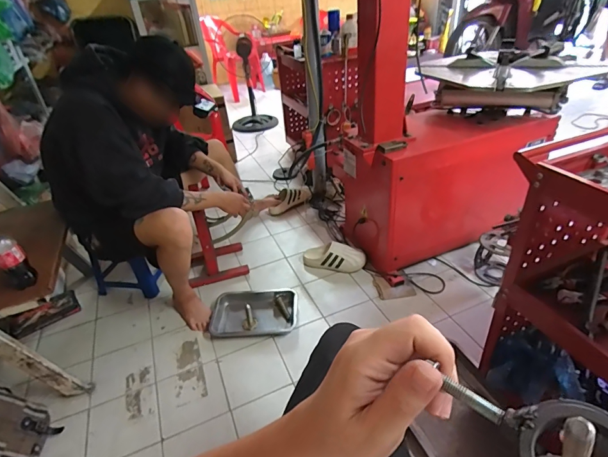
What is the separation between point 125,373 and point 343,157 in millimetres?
1090

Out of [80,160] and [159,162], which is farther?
[159,162]

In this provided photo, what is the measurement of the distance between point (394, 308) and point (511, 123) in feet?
2.540

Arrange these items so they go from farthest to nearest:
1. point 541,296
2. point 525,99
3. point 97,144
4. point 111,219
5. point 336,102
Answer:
point 336,102 → point 525,99 → point 111,219 → point 97,144 → point 541,296

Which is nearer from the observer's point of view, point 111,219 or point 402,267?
point 111,219

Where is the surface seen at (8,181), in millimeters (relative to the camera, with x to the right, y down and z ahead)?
(-1449, -231, 1795)

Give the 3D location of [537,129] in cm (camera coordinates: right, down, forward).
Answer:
(81.7, -34.5, 128.4)

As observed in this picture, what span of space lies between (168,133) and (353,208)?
0.752 m

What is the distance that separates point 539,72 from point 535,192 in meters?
0.791

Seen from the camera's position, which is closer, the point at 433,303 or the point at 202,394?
the point at 202,394

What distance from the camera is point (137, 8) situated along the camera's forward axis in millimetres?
1985

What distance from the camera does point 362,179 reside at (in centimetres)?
139.8

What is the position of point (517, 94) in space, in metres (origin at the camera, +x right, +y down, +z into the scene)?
(0.721, -0.450, 1.234)

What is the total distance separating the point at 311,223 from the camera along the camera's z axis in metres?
1.797

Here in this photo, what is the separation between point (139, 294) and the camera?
142.8cm

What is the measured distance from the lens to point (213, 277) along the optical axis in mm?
1483

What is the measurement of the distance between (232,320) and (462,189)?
1.049 metres

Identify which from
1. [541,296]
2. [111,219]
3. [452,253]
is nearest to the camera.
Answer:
[541,296]

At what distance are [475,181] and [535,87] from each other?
0.424m

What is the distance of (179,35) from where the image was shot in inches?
87.43

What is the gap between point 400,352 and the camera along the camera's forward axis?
7.97 inches

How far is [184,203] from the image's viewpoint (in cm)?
114.4

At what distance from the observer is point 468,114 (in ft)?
4.597
